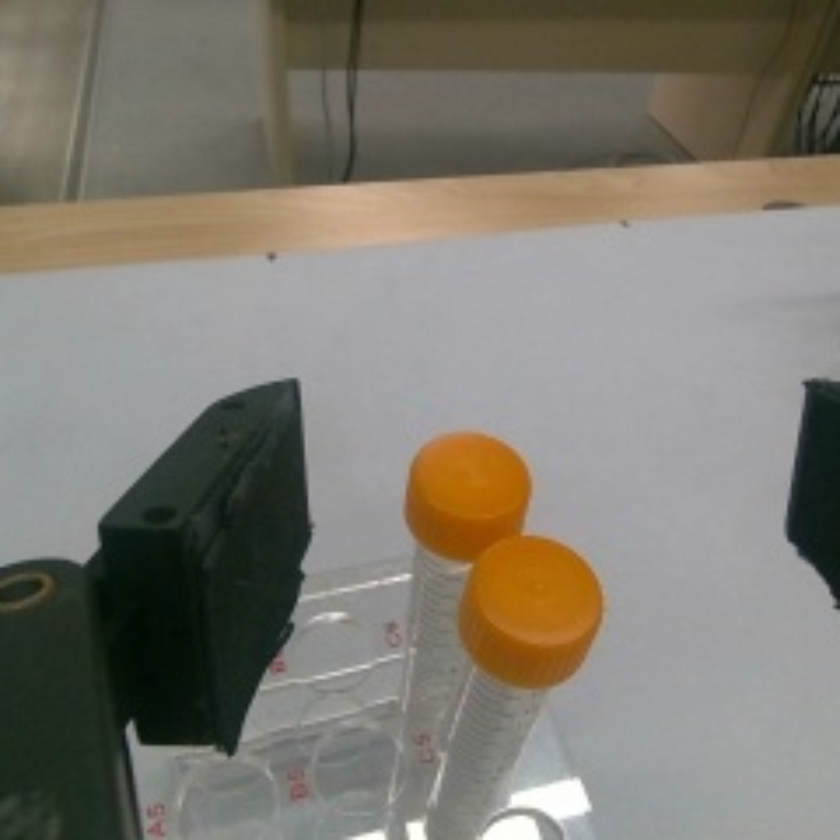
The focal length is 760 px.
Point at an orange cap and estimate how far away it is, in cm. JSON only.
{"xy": [530, 596], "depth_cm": 11.2}
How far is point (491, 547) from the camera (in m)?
0.118
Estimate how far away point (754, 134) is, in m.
1.753
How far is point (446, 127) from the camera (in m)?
2.083
